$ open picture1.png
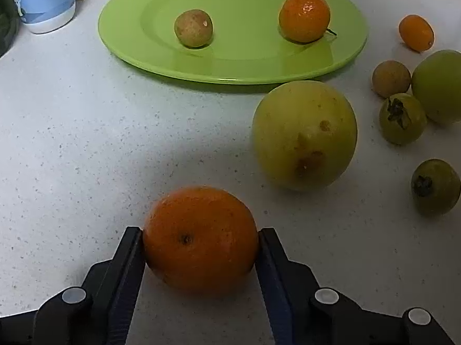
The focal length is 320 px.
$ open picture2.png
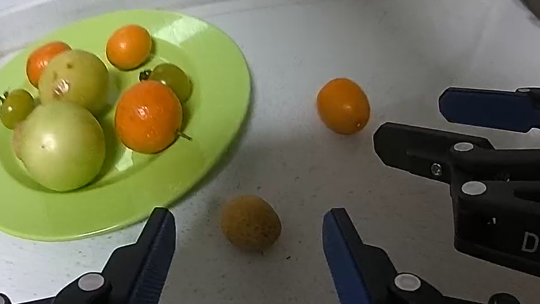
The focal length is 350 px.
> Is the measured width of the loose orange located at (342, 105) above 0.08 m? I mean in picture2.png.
nope
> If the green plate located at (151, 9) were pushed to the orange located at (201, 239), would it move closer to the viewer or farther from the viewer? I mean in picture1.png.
closer
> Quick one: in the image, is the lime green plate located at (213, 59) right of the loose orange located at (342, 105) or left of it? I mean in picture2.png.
left
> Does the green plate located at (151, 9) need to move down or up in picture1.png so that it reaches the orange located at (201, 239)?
down
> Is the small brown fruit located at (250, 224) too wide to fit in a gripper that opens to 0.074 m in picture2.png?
nope
